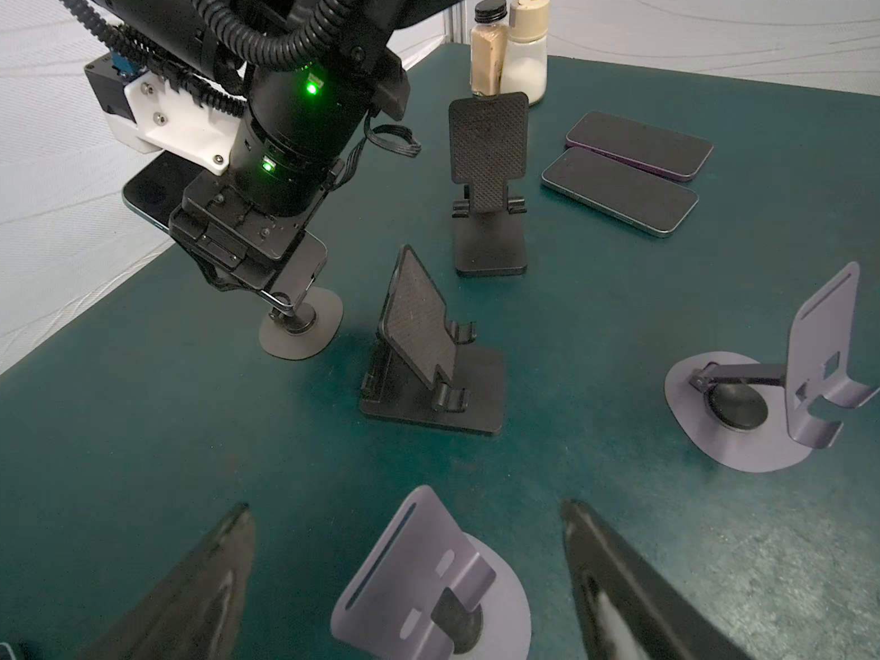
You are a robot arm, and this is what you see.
in-plane offset from the gripper's centerline to the empty grey-purple stand at (428,582) ... 0.01 m to the right, then 0.10 m down
remaining stroke from the jaw tips to the phone stand at (305,330) ... 0.26 m
side offset from the fingertips to the phone stand at (305,330) ... 0.09 m to the left
estimated depth of the empty grey-purple stand at (428,582) ... 0.18 m
